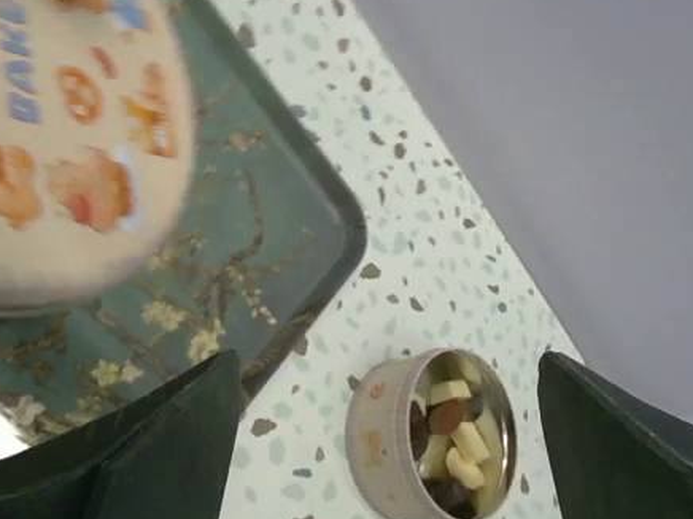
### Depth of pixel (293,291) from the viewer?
approx. 47.5cm

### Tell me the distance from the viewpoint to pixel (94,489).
approx. 7.8cm

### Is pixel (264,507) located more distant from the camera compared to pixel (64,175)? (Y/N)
Y

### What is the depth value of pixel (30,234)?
approx. 15.1cm

